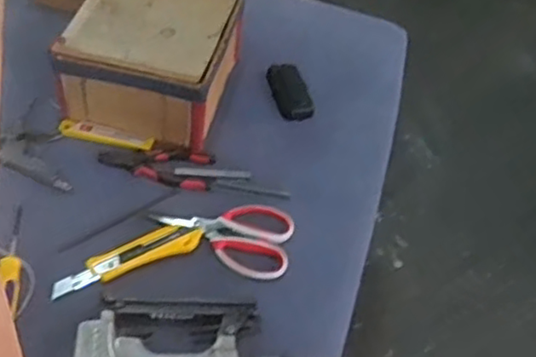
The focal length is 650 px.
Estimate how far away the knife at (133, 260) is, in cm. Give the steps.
Edge pixels: (52, 286), (203, 232)
Real size parallel to the image plane ~ 19.1 cm
Apparent size = sqrt((203 - 52)**2 + (286 - 232)**2) = 160 px
Distance = focal length * real size / apparent size = 650 * 19.1 / 160 = 77.6 cm
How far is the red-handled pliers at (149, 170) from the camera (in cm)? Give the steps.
Edge pixels: (98, 161), (209, 181)
Real size parallel to the image plane ~ 15.2 cm
Apparent size = sqrt((209 - 98)**2 + (181 - 161)**2) = 113 px
Distance = focal length * real size / apparent size = 650 * 15.2 / 113 = 87.4 cm
